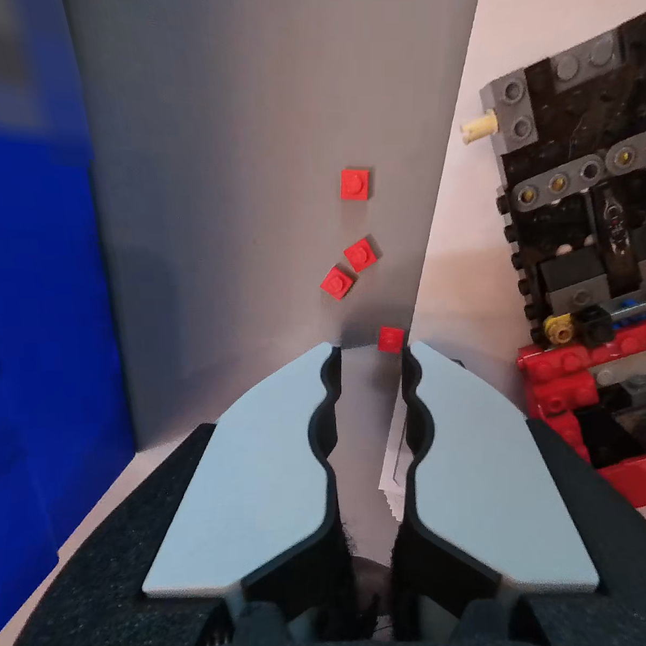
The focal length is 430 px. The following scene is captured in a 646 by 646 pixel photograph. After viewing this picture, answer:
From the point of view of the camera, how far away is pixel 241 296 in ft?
0.506

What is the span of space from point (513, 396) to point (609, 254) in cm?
5.4

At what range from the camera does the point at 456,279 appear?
0.447 ft

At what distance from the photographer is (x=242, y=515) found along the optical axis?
73 millimetres

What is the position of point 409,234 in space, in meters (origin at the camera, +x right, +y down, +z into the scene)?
(0.028, -0.027, 0.139)

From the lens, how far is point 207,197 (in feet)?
0.487

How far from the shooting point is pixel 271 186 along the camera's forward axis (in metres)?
0.144

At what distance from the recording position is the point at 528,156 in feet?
0.370

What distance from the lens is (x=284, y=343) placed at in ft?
0.511

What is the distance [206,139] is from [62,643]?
0.130 meters

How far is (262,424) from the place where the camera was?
94 mm

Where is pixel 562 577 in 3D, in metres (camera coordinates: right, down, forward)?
(0.035, 0.037, 0.056)

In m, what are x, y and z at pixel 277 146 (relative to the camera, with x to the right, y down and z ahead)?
(-0.012, -0.051, 0.140)

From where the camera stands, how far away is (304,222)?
0.144 meters

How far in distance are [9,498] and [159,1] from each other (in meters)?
0.138
